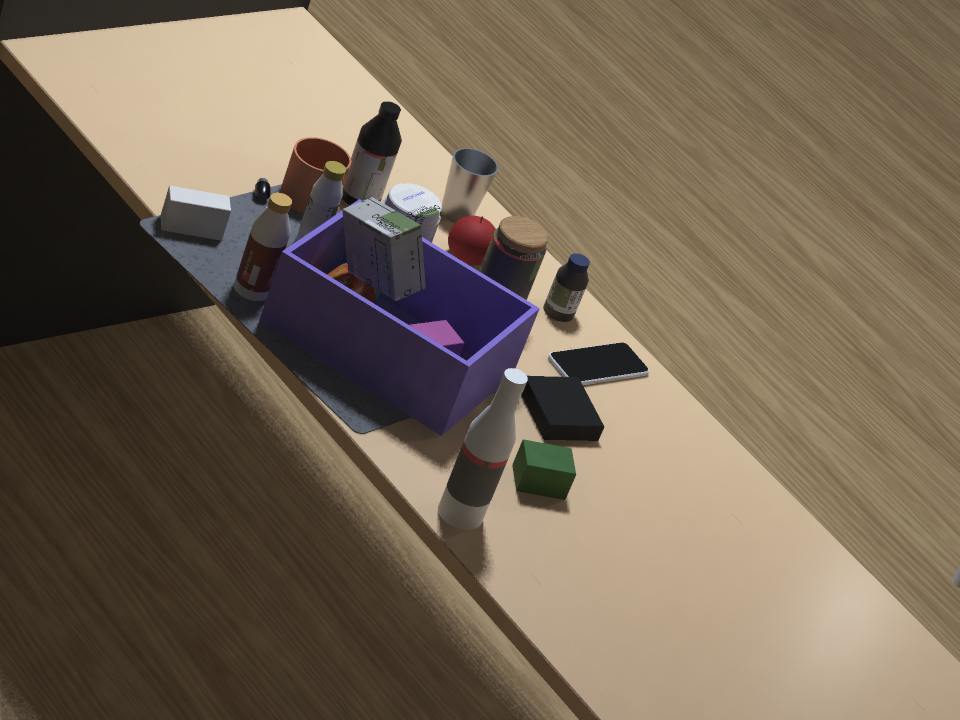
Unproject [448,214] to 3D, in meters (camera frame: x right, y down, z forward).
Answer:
(-0.047, -0.215, 3.923)

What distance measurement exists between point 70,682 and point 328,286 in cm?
76.0

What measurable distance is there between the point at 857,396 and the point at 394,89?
1.149 m

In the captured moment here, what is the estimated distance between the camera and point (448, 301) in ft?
11.993

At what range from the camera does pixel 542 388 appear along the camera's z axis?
361.8 cm

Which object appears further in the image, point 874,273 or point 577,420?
point 874,273

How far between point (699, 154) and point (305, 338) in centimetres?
220.3

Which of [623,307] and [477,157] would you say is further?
[623,307]

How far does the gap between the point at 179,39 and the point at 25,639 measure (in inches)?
37.42

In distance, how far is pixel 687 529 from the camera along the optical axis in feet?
11.536

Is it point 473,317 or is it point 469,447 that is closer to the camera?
point 469,447

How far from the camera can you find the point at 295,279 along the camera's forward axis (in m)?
3.521

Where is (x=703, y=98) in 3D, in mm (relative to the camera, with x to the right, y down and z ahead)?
(489, -572, 5803)

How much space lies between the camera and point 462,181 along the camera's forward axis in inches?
152.69

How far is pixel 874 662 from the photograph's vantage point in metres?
3.417

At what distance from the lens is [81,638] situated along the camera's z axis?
12.813ft

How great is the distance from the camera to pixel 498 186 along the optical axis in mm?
5254
